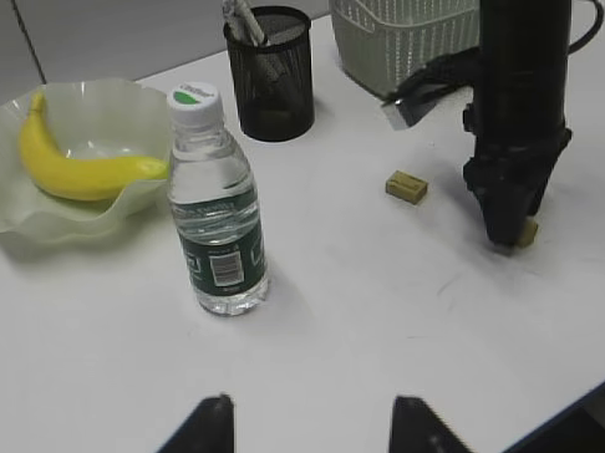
If this photo were flipped horizontally, which side of the yellow eraser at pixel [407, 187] would the bottle at pixel [213, 202] appear on, left or right? Answer: Right.
Splitting the image down the middle and listing items per half, on which half's list, left or right, does the yellow eraser appear? Answer: Right.
